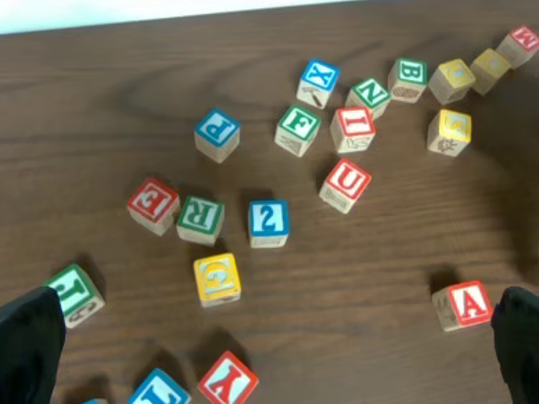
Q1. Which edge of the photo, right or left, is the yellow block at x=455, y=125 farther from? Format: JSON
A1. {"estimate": "left"}

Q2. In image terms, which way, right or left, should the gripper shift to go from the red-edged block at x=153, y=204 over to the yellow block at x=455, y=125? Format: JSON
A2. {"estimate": "right"}

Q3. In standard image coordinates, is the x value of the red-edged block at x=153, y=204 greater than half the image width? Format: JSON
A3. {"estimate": "no"}

